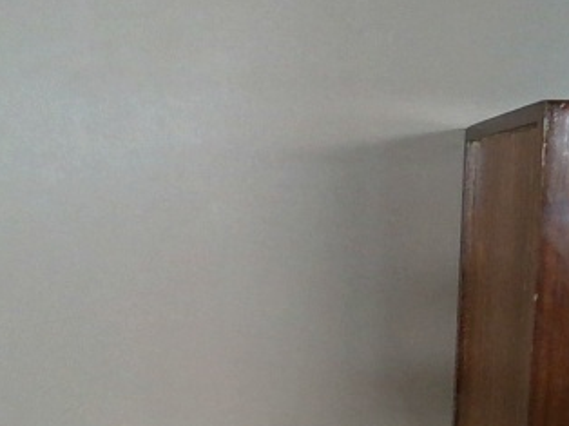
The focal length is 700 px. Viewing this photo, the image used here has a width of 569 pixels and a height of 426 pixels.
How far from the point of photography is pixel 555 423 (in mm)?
410

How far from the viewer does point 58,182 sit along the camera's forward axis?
2.080ft

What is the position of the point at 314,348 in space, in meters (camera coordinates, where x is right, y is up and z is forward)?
(0.027, -0.124, 0.629)

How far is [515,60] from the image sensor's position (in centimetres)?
61.4

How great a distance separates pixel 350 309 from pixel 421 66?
219mm

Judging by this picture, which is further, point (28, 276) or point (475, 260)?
point (28, 276)

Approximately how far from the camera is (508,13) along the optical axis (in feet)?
2.012

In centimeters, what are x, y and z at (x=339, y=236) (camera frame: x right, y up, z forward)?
(4.9, -2.2, 62.6)

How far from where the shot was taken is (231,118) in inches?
24.66

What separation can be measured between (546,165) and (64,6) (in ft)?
1.423

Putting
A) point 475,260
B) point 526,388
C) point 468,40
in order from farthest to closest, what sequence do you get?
point 468,40 > point 475,260 > point 526,388

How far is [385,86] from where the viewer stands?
2.032ft

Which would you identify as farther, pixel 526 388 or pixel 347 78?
pixel 347 78

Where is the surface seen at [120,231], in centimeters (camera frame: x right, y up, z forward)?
(-14.7, -1.7, 63.3)

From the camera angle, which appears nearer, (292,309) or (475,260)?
(475,260)

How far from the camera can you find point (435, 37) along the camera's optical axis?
616mm

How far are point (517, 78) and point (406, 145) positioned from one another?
0.109 m

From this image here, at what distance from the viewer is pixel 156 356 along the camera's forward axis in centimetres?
63.5

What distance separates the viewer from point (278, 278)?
2.063 feet

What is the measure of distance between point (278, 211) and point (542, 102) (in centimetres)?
27.3

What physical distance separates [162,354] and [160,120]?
0.210 m

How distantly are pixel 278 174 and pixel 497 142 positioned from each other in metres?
0.197

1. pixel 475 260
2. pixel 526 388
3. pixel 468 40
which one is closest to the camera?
pixel 526 388
